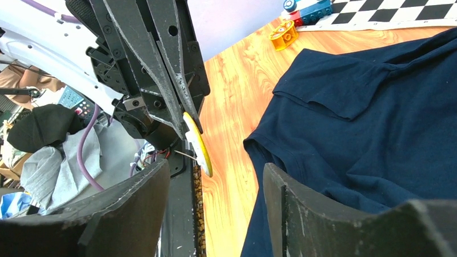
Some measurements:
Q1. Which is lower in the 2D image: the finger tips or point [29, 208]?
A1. In the 2D image, point [29, 208] appears lower than the finger tips.

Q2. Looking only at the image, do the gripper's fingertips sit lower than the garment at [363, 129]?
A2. Yes.

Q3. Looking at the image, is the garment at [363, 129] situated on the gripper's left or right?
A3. Going by the photo, right.

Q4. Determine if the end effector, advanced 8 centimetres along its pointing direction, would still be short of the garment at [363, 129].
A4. yes

